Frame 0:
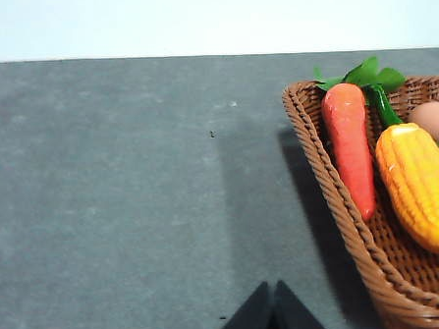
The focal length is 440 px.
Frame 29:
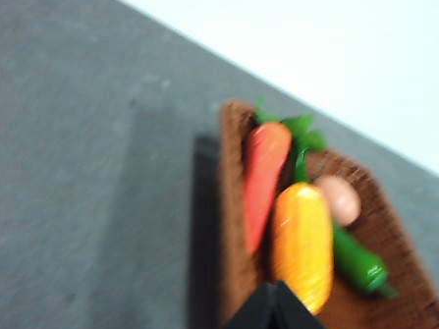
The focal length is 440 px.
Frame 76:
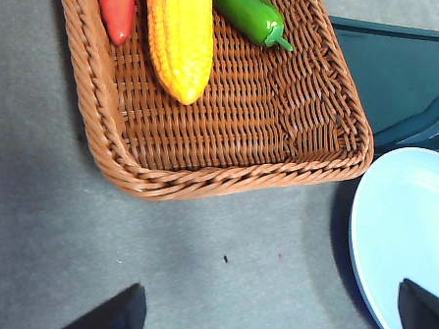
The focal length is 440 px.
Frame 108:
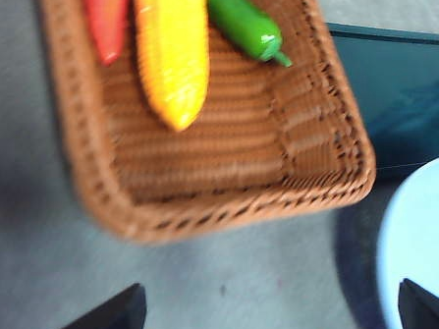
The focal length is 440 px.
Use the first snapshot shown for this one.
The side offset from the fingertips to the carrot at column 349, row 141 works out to 6.2 cm to the right.
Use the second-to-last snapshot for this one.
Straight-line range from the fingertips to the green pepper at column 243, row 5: 29.2 cm.
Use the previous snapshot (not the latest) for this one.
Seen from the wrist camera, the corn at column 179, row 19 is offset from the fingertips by 6.4 cm to the left.
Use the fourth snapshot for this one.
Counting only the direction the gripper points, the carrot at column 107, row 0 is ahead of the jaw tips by 21.6 cm.
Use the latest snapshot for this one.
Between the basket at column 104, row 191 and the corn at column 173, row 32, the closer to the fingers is the basket.
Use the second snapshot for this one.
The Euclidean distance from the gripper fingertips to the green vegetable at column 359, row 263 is 27.4 cm.
